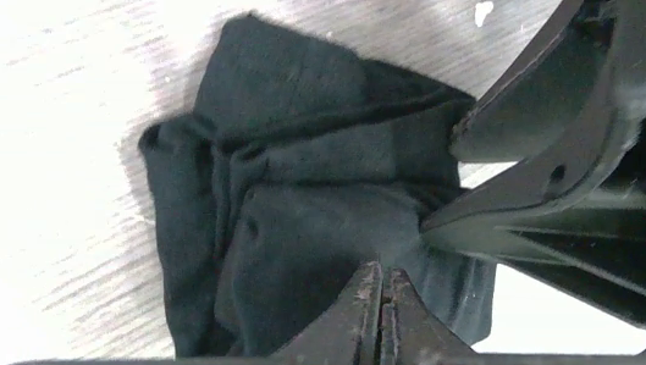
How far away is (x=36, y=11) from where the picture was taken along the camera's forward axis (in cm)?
15.4

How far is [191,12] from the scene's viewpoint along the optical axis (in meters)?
0.167

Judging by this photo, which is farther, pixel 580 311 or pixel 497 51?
pixel 580 311

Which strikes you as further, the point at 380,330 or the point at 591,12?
the point at 591,12

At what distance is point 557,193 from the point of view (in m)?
0.110

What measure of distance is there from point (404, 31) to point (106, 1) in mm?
95

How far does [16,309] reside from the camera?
161 mm

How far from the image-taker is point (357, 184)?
0.556 feet

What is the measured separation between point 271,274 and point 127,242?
0.163 ft

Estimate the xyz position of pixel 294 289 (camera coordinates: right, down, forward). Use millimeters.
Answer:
(-7, 30, 149)

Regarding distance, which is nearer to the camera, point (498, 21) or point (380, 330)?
point (380, 330)

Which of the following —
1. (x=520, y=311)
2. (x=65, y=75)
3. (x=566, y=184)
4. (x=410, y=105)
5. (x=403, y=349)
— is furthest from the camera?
(x=520, y=311)

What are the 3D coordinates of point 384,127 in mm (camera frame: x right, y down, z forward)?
(20, -18, 172)

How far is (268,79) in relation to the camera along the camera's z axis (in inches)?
6.49

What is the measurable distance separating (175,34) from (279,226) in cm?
6.6

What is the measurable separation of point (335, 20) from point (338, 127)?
1.52 inches

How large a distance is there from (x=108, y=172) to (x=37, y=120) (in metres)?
0.022

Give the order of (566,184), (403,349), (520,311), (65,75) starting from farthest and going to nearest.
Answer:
(520,311) > (65,75) > (566,184) > (403,349)

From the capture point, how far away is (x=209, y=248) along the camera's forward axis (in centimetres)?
16.3

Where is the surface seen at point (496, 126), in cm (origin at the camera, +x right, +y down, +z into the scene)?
(5.8, -1.9, 17.1)

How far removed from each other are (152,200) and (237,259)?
3.6 centimetres

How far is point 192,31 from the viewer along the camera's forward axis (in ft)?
0.549

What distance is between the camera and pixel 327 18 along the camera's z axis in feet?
0.591
